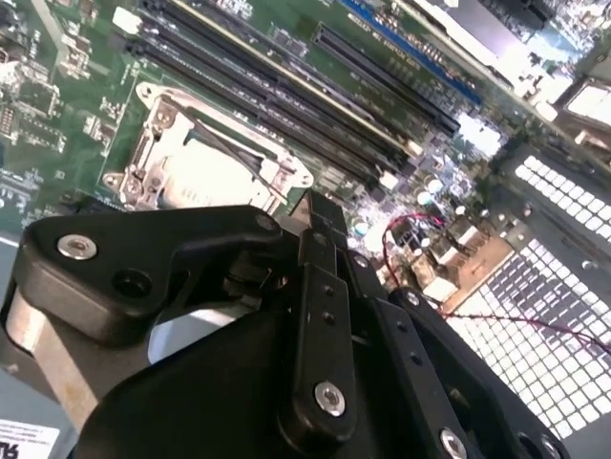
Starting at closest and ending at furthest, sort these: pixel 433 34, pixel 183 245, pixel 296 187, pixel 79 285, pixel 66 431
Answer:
pixel 79 285 → pixel 183 245 → pixel 433 34 → pixel 66 431 → pixel 296 187

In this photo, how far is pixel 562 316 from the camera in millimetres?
175

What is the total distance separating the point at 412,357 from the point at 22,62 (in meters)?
0.212

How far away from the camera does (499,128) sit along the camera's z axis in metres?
0.209

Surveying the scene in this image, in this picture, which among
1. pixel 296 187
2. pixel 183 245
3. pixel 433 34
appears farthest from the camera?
pixel 296 187

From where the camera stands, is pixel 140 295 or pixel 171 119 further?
pixel 171 119

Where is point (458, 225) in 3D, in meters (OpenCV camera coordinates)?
(0.095, -0.002, 0.233)

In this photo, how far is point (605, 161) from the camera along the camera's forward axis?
152 mm

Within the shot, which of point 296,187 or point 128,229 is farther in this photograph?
point 296,187

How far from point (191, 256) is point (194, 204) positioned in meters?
0.133

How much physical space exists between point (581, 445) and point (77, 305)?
185mm

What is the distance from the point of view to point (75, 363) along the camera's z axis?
61 mm

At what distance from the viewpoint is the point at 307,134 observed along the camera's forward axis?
0.202 m

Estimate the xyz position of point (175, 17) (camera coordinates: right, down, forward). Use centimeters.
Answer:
(-5.8, -9.4, 16.7)

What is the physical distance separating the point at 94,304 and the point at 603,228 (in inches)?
7.35

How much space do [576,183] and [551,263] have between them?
1.66 inches

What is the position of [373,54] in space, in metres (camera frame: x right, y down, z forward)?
(0.034, -0.086, 0.184)

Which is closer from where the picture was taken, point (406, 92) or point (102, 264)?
point (102, 264)

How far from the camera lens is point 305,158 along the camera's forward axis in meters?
0.211

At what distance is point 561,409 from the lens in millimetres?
158

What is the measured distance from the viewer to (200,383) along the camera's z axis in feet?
0.206

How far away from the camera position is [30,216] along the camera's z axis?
0.721 feet

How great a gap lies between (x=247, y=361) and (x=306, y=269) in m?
0.030
